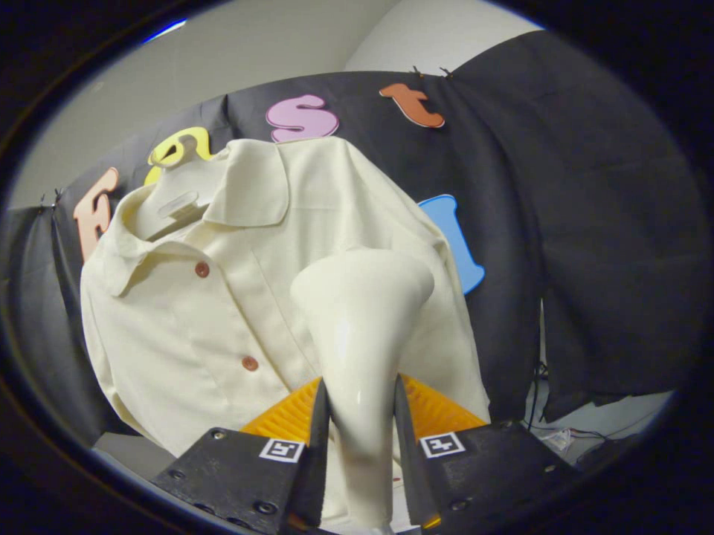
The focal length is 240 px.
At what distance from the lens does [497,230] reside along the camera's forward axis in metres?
0.60

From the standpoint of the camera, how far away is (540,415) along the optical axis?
0.73 m

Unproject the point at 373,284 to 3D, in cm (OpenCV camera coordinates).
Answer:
(0.9, 1.1, 13.7)

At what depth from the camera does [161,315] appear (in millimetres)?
158

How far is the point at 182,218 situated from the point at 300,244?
12.1cm

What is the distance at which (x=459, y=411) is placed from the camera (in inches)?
3.31

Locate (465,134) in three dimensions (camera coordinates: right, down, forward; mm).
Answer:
(359, -516, 641)

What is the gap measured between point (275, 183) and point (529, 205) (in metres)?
0.80

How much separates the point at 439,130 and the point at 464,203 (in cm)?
30.8

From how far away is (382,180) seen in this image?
0.763 feet

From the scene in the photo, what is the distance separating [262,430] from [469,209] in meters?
0.70

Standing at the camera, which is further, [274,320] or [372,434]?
[274,320]

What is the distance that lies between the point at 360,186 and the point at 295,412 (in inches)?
8.59

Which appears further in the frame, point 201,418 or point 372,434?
point 201,418

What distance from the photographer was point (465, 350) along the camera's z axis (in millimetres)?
201

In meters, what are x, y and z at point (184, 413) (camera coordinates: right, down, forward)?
(-0.166, 0.156, 0.143)

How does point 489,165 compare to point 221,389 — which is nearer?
point 221,389

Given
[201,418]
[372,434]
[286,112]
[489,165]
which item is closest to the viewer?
[372,434]

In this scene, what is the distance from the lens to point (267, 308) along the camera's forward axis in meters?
0.18

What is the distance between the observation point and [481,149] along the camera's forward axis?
0.63 meters

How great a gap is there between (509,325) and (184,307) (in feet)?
2.41

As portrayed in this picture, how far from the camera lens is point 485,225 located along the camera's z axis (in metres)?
0.61

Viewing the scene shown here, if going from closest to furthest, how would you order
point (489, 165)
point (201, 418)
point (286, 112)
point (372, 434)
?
point (372, 434) < point (201, 418) < point (286, 112) < point (489, 165)
